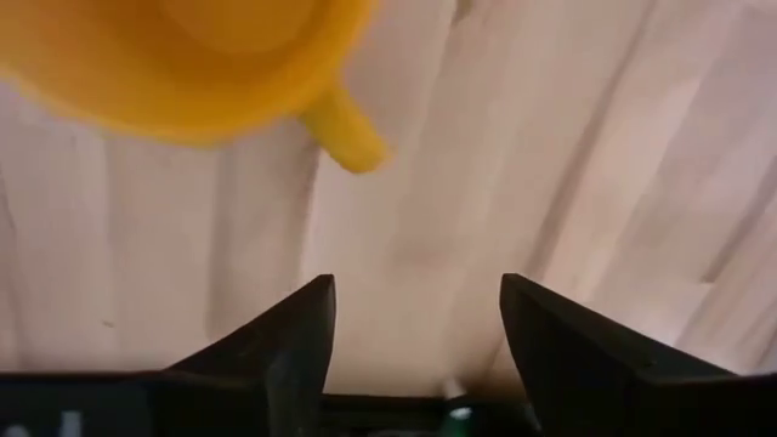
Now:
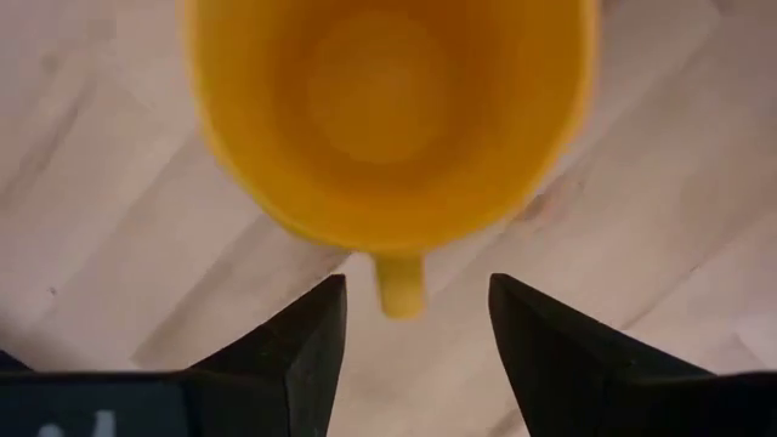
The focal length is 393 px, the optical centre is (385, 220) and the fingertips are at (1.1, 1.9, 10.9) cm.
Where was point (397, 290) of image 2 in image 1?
[342, 145]
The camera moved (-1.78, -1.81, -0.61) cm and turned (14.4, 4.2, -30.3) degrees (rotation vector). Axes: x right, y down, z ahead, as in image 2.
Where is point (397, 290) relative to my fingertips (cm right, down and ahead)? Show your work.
Match in image 1: (342, 145)
Lens distortion: small
Corrected for the turn = (342, 145) rotated by (-14.4, -4.2, 30.3) degrees = (333, 221)
Parallax in y = 221 - 290 = -69 px
Pixels from centre = 221 - 220 = 1 px
Depth = (focal length * move down - pixels from centre * move ahead) / parallax = (393 * (-1.81) - 1 * (-0.61)) / (-69) = (-711.33 - (-0.61)) / (-69) = -710.72 / (-69) = 10.3 cm
Right of the camera = (x - centre x) * depth / focal length = (397 - 385) * 10.3 / 393 = 0.3 cm
Down from the camera = (y - centre y) * depth / focal length = (290 - 220) * 10.3 / 393 = 1.8 cm
From the fingertips = (right, down, depth) - fingertips = (0.3, 1.8, 10.3) - (1.1, 1.9, 10.9) = (-0.8, -0.1, -0.6) cm
Is that point where the fingertips would close? yes
